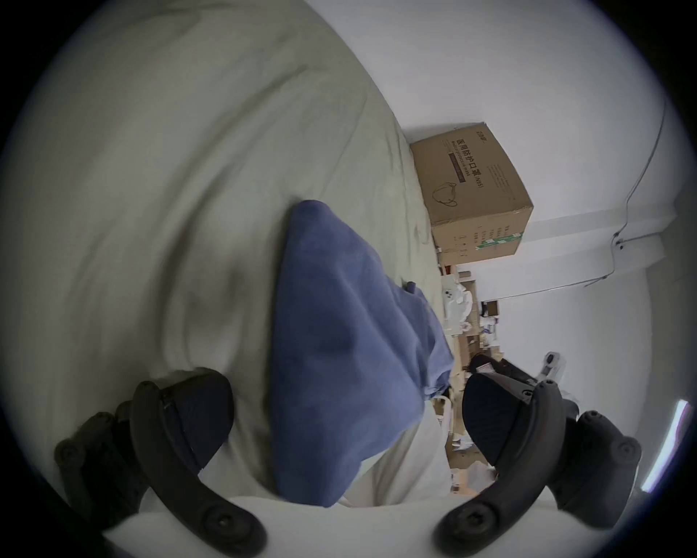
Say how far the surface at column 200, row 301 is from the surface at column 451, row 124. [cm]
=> About 132.0 centimeters, straight-line.
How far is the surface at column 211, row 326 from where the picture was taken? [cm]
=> It's about 7.1 centimeters away.
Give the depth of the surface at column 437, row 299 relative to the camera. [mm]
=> It's roughly 653 millimeters from the lens.
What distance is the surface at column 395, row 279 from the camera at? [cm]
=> Its depth is about 27.1 centimeters.
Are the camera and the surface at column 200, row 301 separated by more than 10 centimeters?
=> no
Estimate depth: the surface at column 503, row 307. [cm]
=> Roughly 227.2 centimeters from the viewpoint.
